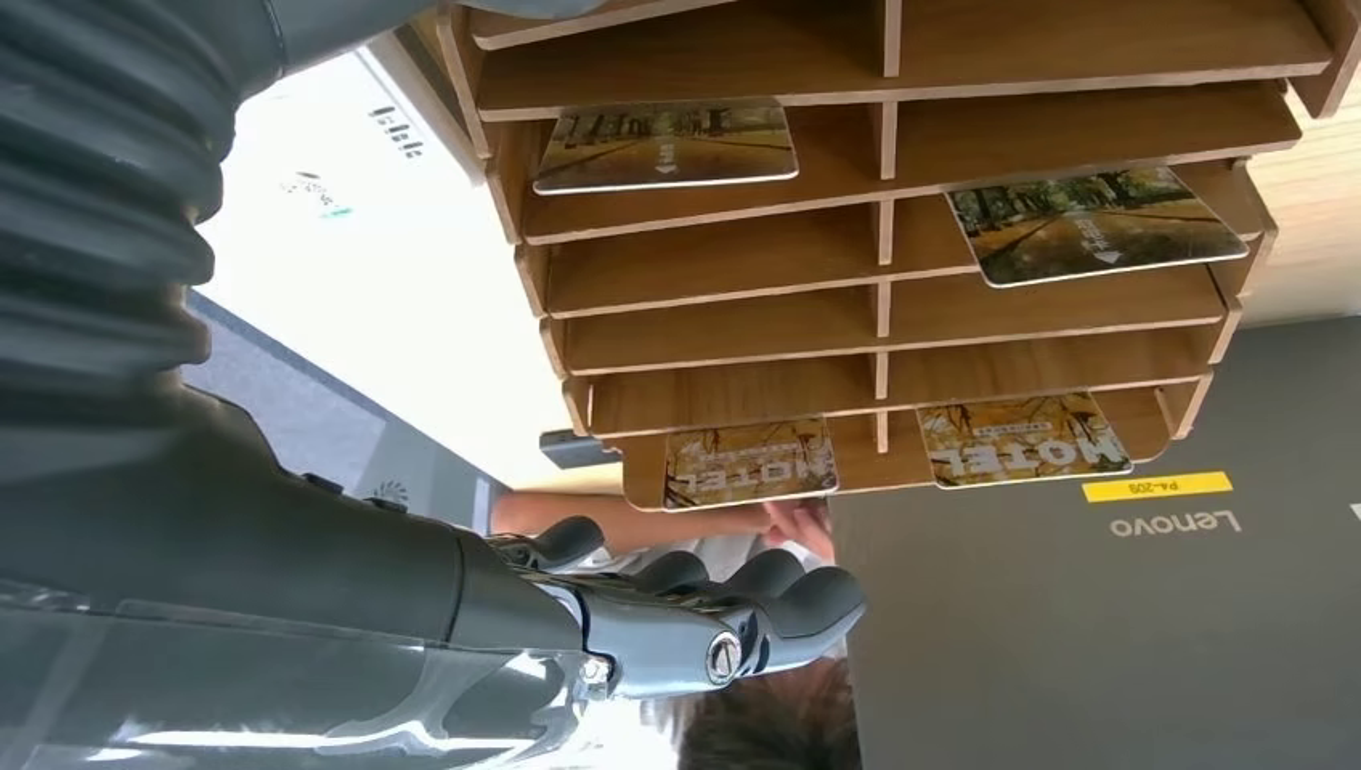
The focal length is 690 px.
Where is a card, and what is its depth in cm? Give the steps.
Position in the image: (1027, 440)
Endpoints: (926, 448), (1115, 431)
Size in pixels = sqrt((1115 - 926)**2 + (448 - 431)**2) = 190 px
Actual size ~ 5.4 cm
Distance = focal length * actual size / size in pixels = 690 * 5.4 / 190 = 19.6 cm
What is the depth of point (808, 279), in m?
0.198
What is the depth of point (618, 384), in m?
0.244
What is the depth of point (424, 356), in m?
0.414
